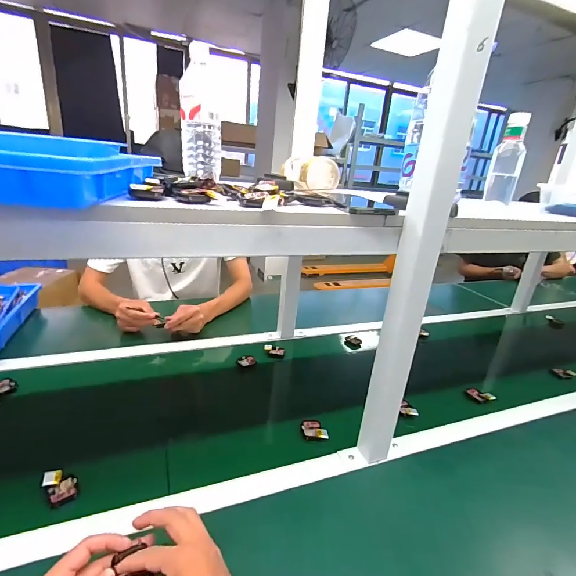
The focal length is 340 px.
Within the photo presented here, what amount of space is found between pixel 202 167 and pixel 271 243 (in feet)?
0.963

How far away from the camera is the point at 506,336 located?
127.6 cm

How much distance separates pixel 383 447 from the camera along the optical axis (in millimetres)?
562

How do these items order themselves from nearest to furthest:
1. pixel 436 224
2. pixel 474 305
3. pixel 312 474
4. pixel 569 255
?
pixel 436 224, pixel 312 474, pixel 474 305, pixel 569 255

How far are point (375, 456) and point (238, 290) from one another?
0.656 meters

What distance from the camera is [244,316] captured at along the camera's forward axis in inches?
42.47

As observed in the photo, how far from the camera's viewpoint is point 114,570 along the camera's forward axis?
34.5 cm

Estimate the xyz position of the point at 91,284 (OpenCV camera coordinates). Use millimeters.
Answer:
(-577, -9, 987)

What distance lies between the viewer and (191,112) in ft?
1.871

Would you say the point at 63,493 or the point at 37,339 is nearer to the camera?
the point at 63,493

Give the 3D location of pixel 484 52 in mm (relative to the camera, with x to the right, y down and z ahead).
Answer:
(215, -257, 368)

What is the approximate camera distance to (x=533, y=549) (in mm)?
449

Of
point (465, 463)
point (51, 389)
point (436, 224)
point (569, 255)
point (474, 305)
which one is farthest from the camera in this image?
point (569, 255)

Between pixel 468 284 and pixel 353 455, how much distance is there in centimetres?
148.8

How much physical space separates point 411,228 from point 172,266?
83.7 centimetres

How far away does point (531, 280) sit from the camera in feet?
3.721

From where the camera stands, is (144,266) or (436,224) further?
(144,266)

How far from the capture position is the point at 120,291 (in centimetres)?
109.0

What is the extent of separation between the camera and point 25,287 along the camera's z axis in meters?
0.951

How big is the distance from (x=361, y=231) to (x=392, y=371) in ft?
0.725

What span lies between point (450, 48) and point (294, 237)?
0.272 metres

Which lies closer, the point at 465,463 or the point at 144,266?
the point at 465,463

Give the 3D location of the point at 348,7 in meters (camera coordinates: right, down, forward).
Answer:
(0.372, -1.736, 2.083)
